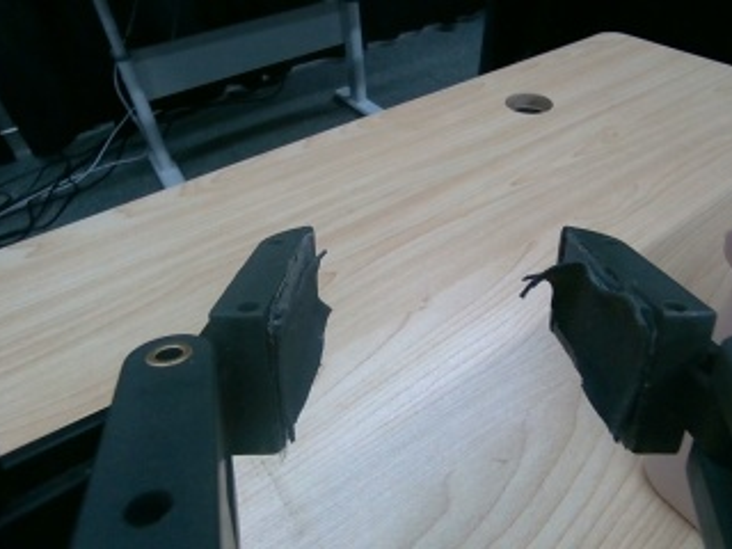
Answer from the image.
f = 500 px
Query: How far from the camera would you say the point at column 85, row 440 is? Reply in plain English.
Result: Judging by eye, the point at column 85, row 440 is 7.0 cm from the camera.
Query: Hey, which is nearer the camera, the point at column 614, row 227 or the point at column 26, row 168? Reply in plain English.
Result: Between the point at column 614, row 227 and the point at column 26, row 168, the lens is nearest to the point at column 614, row 227.
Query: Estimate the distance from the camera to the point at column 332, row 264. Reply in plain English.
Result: In this image, the depth of the point at column 332, row 264 is roughly 35.7 cm.
